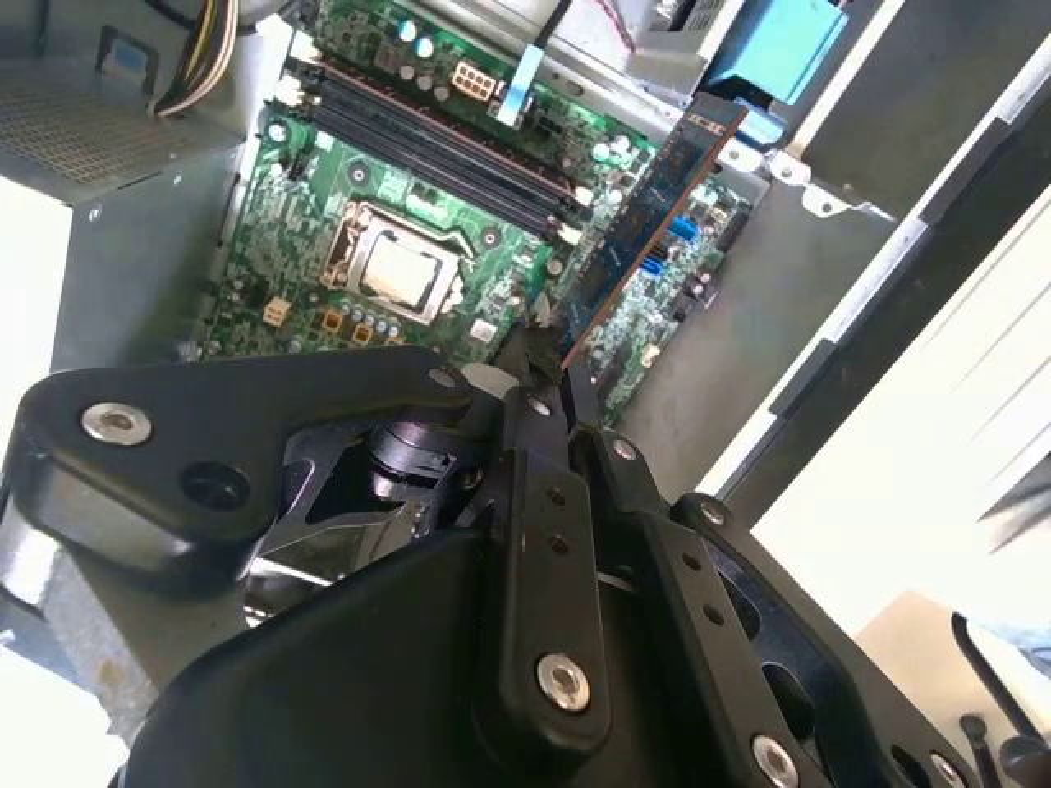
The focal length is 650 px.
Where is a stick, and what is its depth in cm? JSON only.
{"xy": [649, 222], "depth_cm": 14.3}
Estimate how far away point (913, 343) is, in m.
0.213
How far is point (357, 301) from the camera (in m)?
0.369
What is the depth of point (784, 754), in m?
0.065
